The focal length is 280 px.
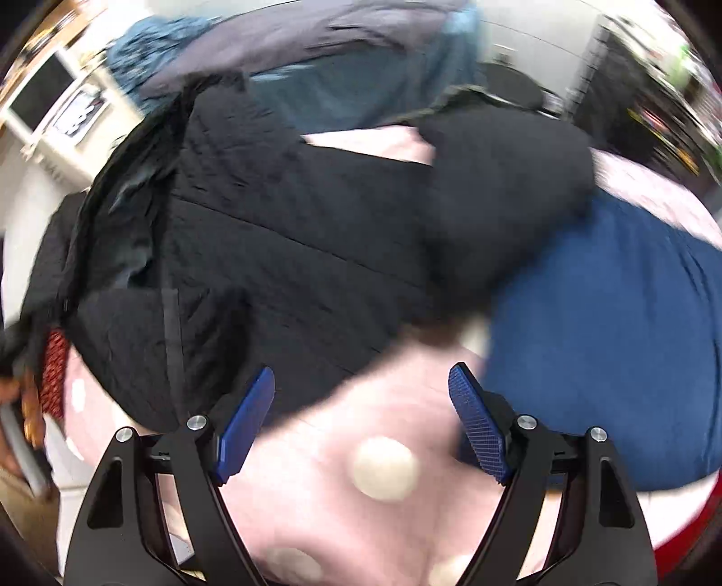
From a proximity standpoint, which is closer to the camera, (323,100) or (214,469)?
(214,469)

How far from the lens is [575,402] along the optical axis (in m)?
0.163

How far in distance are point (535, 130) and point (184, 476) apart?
11.14 inches

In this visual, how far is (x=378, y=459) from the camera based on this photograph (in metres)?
0.262

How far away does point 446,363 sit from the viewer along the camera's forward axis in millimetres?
283

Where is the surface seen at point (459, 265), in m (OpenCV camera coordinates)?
(0.079, -0.023, 0.211)

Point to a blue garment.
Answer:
[609, 343]

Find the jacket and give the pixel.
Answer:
(280, 244)

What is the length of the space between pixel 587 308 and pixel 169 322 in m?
0.464

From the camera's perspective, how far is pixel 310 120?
0.904 meters

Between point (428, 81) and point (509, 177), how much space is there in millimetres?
726

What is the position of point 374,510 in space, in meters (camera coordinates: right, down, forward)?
(0.016, 0.241, 0.242)

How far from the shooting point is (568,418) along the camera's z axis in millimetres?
161

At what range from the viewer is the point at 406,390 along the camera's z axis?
281 millimetres

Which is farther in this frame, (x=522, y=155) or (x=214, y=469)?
(x=522, y=155)

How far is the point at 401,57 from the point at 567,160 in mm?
656

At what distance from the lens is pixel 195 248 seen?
1.069 ft

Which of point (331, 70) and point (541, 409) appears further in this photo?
point (331, 70)

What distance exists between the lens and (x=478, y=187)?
0.187m
